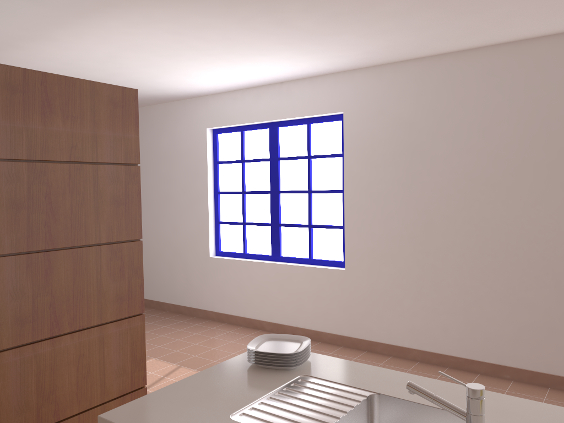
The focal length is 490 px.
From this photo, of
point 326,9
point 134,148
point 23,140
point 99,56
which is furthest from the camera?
point 99,56

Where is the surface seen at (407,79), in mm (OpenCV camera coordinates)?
(1034, -1093, 4029)

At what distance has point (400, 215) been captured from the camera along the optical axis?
4.12 m

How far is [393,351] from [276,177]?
2.01 metres

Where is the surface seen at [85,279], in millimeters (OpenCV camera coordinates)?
(-947, 328, 2357)

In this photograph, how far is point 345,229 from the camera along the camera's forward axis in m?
4.44

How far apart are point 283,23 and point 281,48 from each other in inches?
21.5

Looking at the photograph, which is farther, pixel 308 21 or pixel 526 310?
pixel 526 310

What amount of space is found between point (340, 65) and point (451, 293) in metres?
2.10

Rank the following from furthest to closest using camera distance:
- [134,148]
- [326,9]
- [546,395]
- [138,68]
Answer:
[138,68], [546,395], [326,9], [134,148]

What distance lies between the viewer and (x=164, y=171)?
19.2 ft

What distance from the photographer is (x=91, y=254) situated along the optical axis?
238cm

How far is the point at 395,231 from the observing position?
4157 millimetres

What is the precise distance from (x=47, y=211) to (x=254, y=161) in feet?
10.2

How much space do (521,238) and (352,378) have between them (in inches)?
96.3

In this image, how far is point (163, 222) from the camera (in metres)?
5.90

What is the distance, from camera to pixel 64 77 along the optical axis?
2257mm

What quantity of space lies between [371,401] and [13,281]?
155 cm

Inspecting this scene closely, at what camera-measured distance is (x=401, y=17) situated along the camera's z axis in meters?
2.99

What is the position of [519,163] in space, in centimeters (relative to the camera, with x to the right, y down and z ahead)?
(173, -35, 356)

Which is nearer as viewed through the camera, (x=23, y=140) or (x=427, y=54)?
(x=23, y=140)

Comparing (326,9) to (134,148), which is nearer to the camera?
(134,148)

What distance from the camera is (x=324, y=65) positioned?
4132 millimetres
